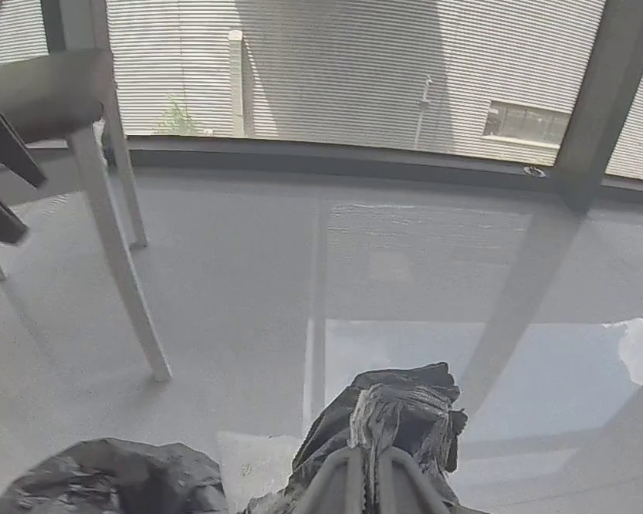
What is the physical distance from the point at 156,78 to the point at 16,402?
83.9cm

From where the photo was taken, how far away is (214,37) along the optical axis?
92.1 centimetres

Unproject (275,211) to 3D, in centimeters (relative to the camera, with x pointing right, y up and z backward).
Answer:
(-11.2, 11.0, -95.4)

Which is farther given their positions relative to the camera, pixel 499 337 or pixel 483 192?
pixel 483 192

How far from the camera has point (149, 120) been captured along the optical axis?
106.2cm

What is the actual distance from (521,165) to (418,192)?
354mm

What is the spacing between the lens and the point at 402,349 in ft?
2.16

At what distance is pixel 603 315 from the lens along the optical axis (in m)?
0.71

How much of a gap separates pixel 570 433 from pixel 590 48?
1.00m

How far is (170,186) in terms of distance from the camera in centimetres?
102.0

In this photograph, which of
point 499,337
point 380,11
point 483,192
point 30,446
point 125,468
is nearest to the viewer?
point 125,468

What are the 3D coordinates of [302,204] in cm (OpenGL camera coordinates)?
(-4.7, 13.1, -98.1)

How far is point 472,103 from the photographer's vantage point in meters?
1.00

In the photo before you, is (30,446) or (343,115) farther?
(343,115)

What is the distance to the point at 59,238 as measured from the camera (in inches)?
32.94

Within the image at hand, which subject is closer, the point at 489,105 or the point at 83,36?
the point at 83,36

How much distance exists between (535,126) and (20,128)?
1183mm

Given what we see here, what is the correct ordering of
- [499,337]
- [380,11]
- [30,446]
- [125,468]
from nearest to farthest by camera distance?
[125,468] → [30,446] → [499,337] → [380,11]

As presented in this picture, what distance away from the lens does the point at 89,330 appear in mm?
658

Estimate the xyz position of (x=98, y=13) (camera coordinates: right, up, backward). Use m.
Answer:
(-0.372, 0.388, -0.543)

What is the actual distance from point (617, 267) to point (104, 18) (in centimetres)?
120.9

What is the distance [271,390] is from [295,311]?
0.17 metres

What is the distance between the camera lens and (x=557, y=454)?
19.44 inches
